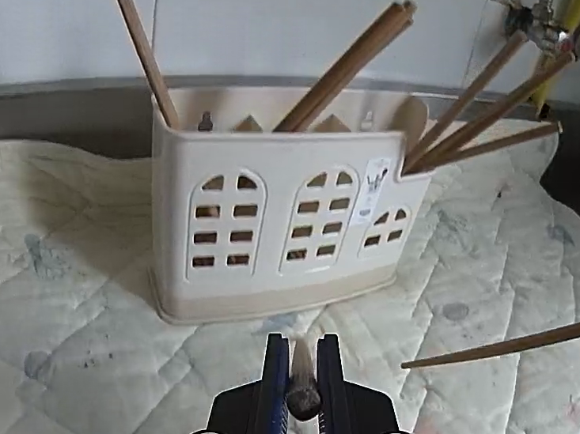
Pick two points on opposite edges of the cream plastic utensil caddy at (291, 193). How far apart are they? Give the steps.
Actual span ~ 15.5 cm
Opposite edges: (290, 89), (293, 310)
Span in pixels = sqrt((293 - 290)**2 + (310 - 89)**2) = 221 px
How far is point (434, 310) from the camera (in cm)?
37.6
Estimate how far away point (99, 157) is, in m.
0.350
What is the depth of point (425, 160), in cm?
33.5
